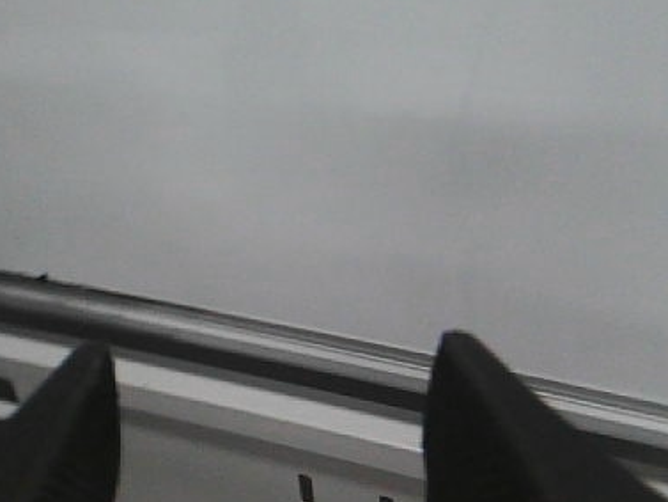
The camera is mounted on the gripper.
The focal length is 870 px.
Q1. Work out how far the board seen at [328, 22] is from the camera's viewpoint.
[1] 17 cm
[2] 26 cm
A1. 2

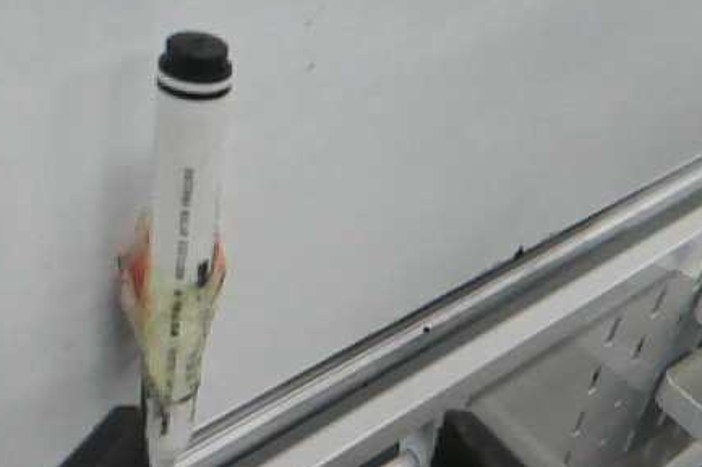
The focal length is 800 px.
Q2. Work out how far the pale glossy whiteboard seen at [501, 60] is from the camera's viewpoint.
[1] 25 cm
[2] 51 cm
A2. 1

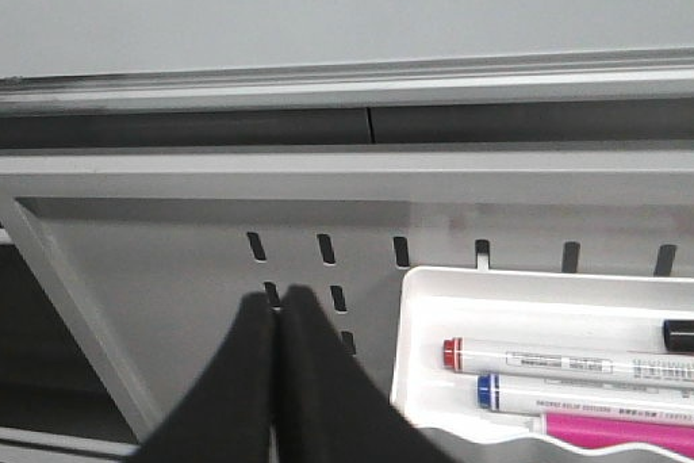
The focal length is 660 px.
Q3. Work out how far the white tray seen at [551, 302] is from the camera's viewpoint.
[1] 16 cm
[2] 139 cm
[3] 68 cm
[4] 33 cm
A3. 4

